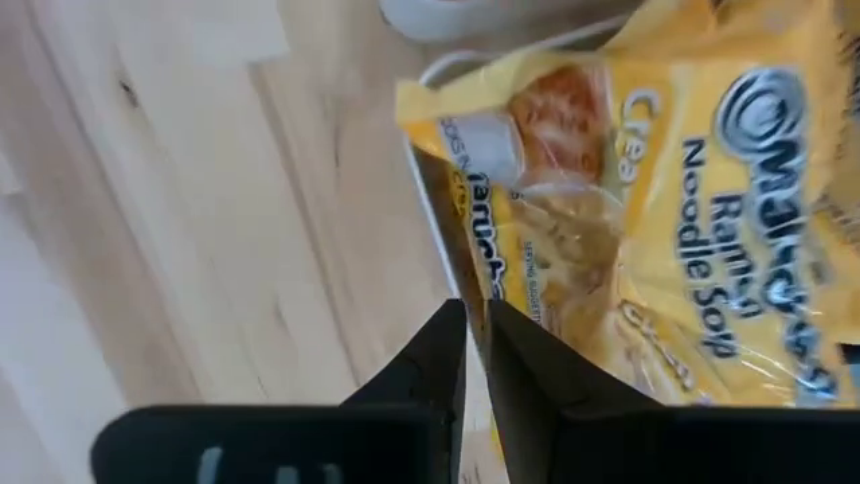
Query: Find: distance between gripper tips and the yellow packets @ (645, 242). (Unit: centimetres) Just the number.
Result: 7.2
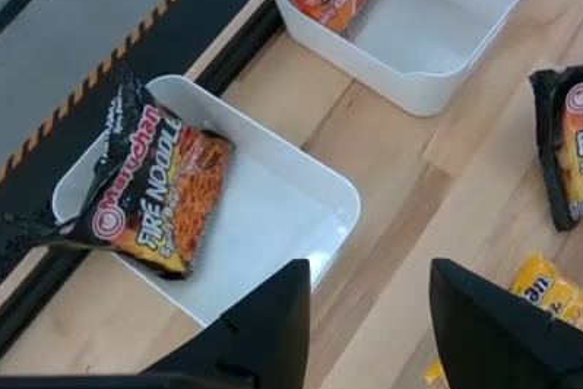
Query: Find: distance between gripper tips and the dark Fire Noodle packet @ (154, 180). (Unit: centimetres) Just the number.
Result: 27.4
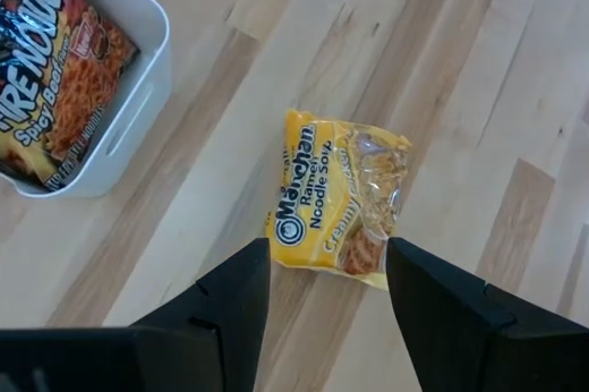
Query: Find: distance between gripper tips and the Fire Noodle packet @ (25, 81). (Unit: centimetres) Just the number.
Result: 20.1
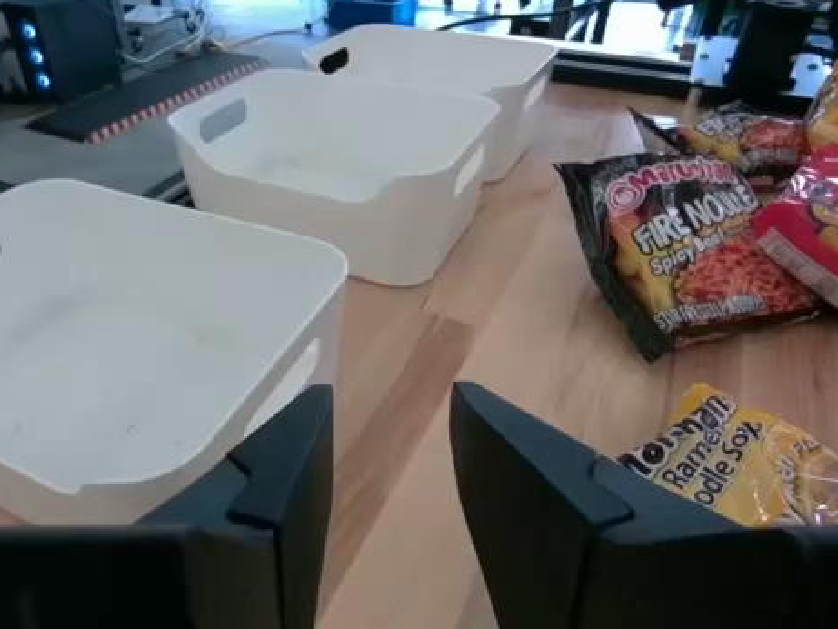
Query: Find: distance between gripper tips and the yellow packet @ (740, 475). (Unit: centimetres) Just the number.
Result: 17.6
